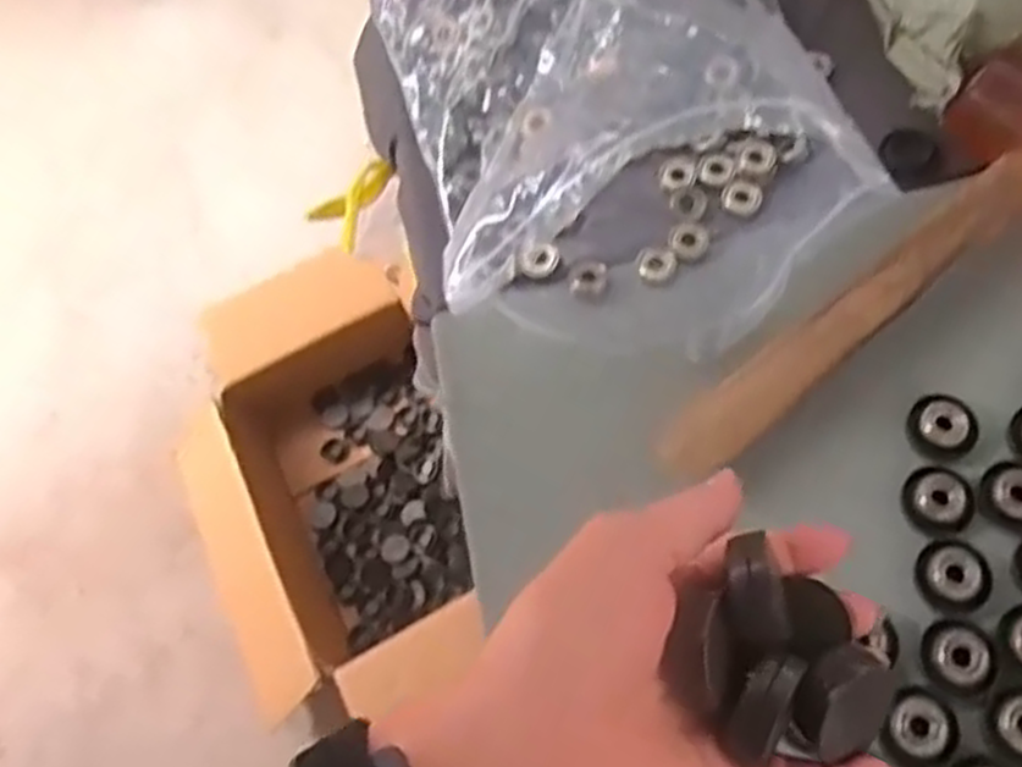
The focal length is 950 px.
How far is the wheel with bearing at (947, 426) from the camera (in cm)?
44.9
